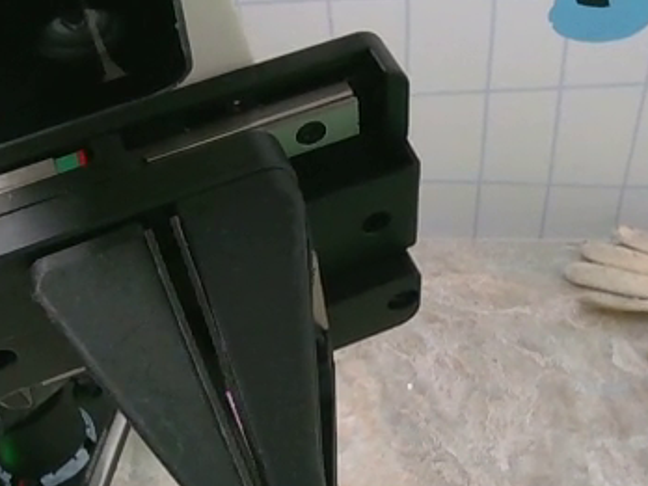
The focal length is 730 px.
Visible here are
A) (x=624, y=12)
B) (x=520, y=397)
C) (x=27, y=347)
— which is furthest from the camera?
(x=624, y=12)

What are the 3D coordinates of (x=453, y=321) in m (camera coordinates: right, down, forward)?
(0.107, 0.065, 0.597)

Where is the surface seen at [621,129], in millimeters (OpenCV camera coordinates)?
(267, -102, 659)

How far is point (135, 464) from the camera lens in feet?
1.647

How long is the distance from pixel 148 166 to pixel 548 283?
55.0 centimetres

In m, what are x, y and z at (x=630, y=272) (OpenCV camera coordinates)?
(0.263, 0.026, 0.619)

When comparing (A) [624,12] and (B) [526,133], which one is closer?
(A) [624,12]

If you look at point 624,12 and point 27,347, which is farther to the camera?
point 624,12

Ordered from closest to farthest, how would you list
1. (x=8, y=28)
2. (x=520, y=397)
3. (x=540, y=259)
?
(x=8, y=28), (x=520, y=397), (x=540, y=259)

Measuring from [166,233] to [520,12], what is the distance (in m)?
0.551

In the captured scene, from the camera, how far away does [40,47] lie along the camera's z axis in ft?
0.313

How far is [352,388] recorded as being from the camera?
54.6 centimetres

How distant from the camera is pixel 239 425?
11.1cm

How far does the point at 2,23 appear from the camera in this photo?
8.7 cm

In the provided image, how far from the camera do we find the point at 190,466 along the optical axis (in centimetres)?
10.7

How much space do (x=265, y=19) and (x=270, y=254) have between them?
0.546 meters

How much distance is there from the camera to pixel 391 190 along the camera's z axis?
15.1 cm

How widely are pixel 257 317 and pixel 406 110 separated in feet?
0.176

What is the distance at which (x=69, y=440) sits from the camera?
48.0 centimetres

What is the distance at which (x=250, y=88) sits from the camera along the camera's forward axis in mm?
137

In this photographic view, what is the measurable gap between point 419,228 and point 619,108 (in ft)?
0.713

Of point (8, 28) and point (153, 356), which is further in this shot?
point (153, 356)

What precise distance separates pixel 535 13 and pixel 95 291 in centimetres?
56.7
